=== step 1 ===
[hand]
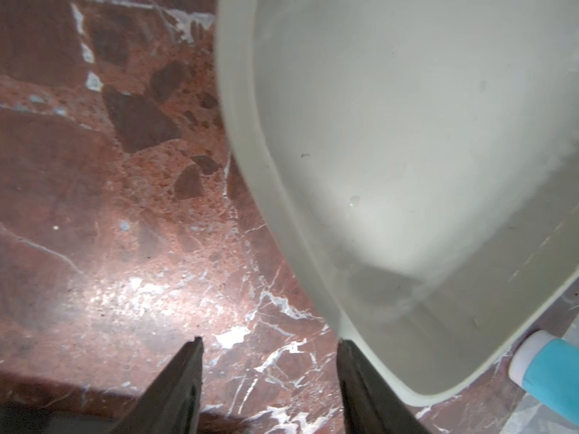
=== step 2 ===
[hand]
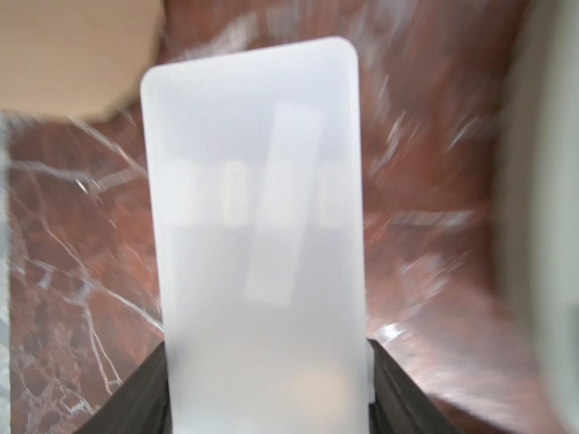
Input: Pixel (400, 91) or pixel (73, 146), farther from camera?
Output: pixel (73, 146)
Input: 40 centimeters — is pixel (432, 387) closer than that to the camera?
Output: yes
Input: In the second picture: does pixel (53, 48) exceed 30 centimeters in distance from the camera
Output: no
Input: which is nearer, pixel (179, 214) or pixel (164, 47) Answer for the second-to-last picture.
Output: pixel (164, 47)
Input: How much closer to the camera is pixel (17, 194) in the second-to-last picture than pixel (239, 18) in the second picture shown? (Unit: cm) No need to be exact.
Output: 9 centimeters
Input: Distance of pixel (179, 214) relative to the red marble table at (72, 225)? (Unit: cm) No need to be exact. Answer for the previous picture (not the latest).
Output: 5 centimeters
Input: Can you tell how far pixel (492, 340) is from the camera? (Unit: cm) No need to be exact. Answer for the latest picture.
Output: 17 centimeters
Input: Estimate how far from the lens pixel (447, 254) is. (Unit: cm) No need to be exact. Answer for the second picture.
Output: 17 centimeters
